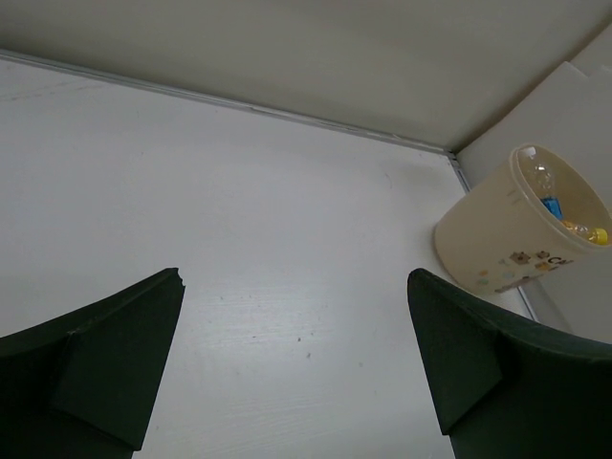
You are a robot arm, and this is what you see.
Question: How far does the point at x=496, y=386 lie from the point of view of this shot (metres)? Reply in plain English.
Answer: Relative to the camera, the point at x=496, y=386 sits at a depth of 0.079 m.

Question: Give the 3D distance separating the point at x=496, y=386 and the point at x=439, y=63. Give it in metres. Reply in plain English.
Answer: Measured in 3D, the distance from the point at x=496, y=386 to the point at x=439, y=63 is 0.915 m.

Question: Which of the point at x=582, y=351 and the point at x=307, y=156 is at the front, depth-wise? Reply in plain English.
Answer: From the camera's viewpoint, the closer of the point at x=582, y=351 and the point at x=307, y=156 is the point at x=582, y=351.

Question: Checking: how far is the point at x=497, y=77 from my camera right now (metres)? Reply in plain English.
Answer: Relative to the camera, the point at x=497, y=77 sits at a depth of 0.921 m.

